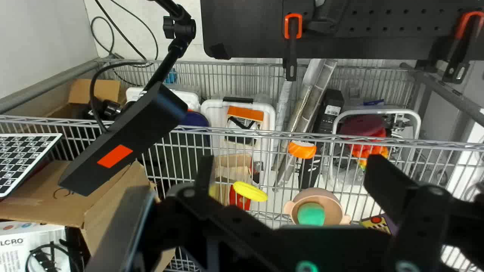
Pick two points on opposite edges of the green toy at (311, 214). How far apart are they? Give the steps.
Actual size ~ 6.4 cm
Opposite edges: (297, 214), (324, 214)
Size in pixels = 324 - 297 = 27 px
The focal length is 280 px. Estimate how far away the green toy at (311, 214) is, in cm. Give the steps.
Depth = focal length * actual size / size in pixels = 280 * 6.4 / 27 = 66.4 cm
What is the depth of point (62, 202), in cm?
62.6
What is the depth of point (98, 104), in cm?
108.2
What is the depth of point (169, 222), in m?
0.108
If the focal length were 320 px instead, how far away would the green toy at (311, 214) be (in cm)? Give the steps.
Depth = focal length * actual size / size in pixels = 320 * 6.4 / 27 = 75.9 cm
